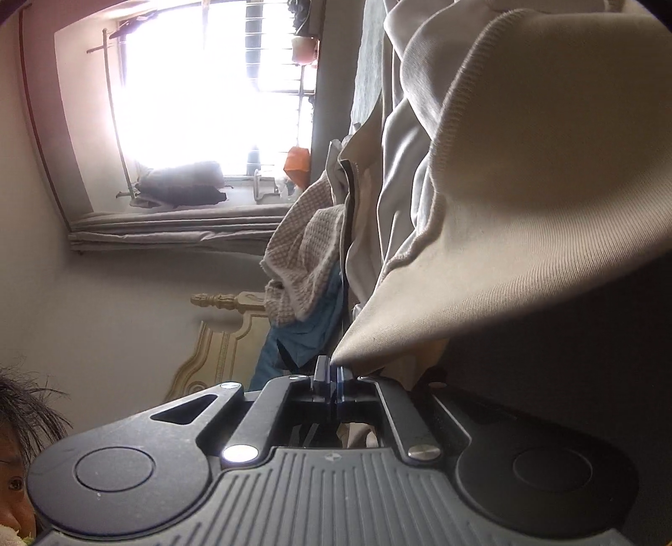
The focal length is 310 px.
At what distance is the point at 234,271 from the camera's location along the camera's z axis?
196.5 centimetres

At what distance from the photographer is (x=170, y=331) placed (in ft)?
5.262

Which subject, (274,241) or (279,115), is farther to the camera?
(279,115)

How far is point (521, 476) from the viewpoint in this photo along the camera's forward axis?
45mm

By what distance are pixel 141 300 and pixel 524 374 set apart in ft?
6.727

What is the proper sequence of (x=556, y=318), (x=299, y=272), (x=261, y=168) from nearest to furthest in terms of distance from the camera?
(x=556, y=318) → (x=299, y=272) → (x=261, y=168)

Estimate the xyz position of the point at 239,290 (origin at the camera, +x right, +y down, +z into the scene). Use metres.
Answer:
(-0.570, 0.009, 1.856)

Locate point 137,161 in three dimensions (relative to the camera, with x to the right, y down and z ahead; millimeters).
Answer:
(-1702, -1114, 2185)

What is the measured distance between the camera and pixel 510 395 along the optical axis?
144 millimetres

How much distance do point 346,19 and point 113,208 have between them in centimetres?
217.3

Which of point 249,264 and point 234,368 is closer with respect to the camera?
point 234,368

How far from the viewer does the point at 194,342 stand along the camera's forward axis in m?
1.579

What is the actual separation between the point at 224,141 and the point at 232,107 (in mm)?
318

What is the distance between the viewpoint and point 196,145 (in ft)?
7.506

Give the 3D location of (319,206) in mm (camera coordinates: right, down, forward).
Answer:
(-34, -208, 776)

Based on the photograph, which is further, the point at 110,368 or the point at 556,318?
the point at 110,368

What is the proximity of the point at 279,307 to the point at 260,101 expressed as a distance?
2.064 m

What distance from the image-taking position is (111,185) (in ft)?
6.466

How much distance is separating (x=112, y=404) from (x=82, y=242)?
1.363 meters

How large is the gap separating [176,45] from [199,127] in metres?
0.761

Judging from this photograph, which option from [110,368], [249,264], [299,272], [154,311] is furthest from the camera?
[249,264]

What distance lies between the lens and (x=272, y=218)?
73.16 inches

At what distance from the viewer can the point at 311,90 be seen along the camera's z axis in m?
1.980
